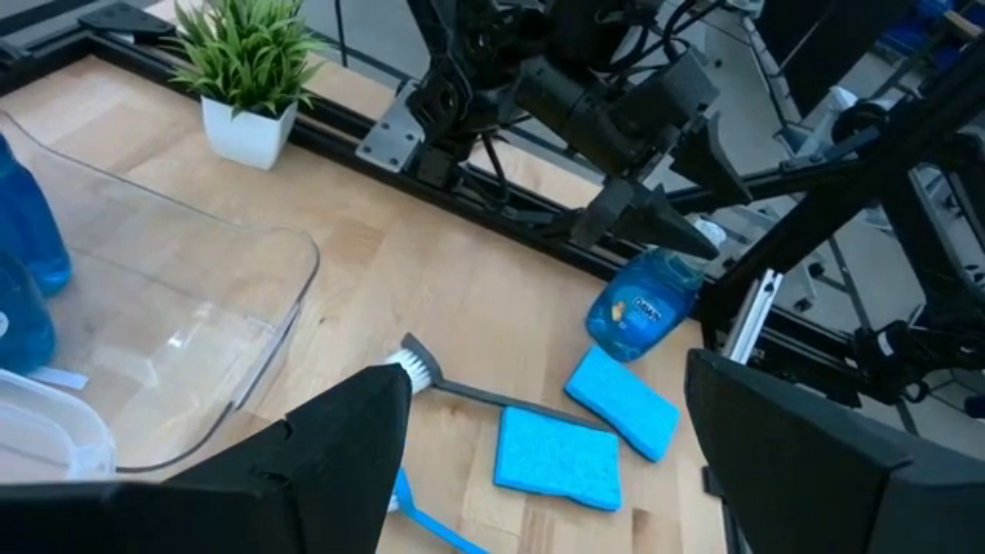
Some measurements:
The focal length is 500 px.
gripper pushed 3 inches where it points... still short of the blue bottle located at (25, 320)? Yep
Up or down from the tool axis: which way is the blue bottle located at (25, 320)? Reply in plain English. In gripper coordinates, the vertical direction toward the blue bottle located at (25, 320) is down.
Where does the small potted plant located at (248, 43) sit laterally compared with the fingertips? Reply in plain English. With respect to the gripper tips, the lateral displacement of the small potted plant located at (248, 43) is 8.3 inches to the left.
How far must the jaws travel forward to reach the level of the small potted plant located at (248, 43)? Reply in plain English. The along-axis distance from the fingertips to the small potted plant located at (248, 43) works out to 13.5 inches.
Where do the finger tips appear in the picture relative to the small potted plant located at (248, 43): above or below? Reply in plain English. The finger tips appear below the small potted plant located at (248, 43) in the picture.
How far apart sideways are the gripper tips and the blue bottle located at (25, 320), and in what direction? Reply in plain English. The left/right gap between the gripper fingers and the blue bottle located at (25, 320) measures 10.8 inches to the left.
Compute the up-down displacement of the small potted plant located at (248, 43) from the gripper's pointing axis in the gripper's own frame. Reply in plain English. According to the wrist camera, the small potted plant located at (248, 43) sits relative to the claw's center line at 4.0 inches up.
